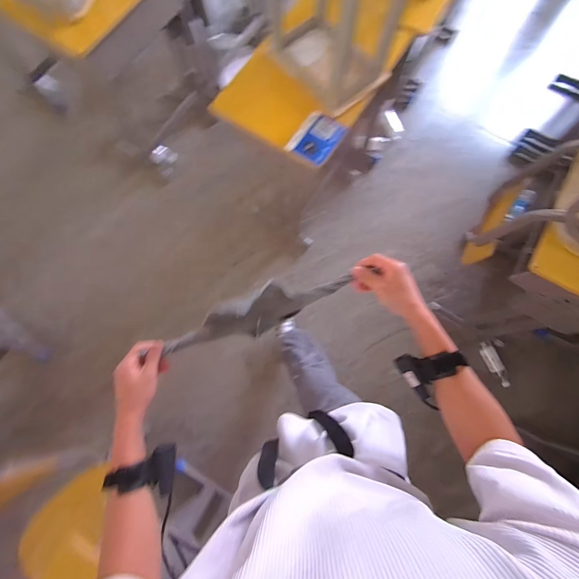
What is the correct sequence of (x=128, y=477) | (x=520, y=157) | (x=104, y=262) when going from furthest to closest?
(x=520, y=157) > (x=104, y=262) > (x=128, y=477)

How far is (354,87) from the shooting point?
0.889m

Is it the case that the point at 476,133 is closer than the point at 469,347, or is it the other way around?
the point at 469,347

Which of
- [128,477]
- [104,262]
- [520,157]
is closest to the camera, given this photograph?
[128,477]

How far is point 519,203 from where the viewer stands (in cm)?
157.0

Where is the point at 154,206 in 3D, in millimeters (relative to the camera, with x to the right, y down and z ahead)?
(-717, -437, 1624)

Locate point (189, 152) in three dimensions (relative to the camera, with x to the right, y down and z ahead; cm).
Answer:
(-56.4, -77.1, 172.8)

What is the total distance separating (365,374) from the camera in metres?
1.516

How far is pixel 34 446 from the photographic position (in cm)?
151.8

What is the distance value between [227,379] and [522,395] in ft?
4.680

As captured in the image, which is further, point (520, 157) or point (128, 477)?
point (520, 157)

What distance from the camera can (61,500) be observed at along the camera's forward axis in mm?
1098

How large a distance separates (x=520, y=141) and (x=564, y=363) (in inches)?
47.13

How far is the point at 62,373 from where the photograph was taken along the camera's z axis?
1505 mm

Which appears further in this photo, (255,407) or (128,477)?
(255,407)

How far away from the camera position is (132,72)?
4.513 feet

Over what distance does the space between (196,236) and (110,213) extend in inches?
16.20

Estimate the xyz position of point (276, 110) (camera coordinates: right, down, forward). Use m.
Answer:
(-0.045, -0.590, 1.014)

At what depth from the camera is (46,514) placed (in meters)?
1.068

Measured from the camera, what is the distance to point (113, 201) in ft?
5.165

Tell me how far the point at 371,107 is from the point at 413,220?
23.18 inches

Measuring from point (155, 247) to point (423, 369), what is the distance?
1.456 meters

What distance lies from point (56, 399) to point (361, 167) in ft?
6.420
